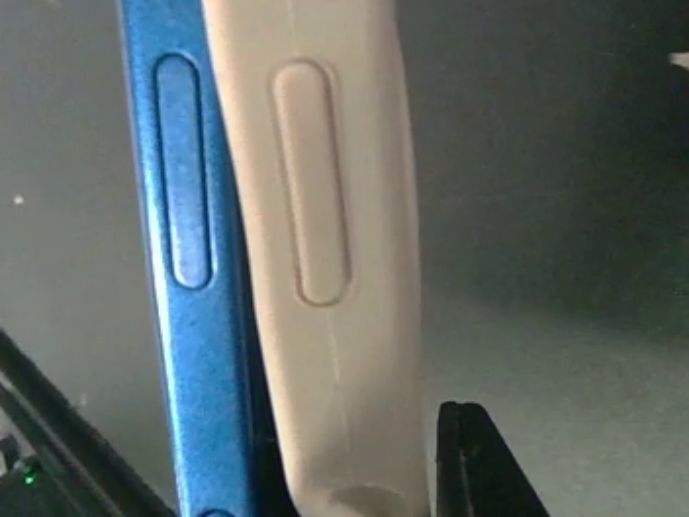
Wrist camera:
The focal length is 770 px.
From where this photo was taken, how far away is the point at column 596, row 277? 14.2 centimetres
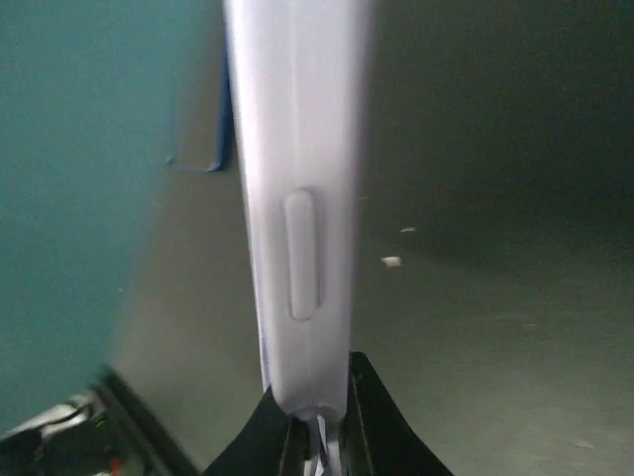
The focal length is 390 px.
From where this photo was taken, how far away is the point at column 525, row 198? 15.0 centimetres
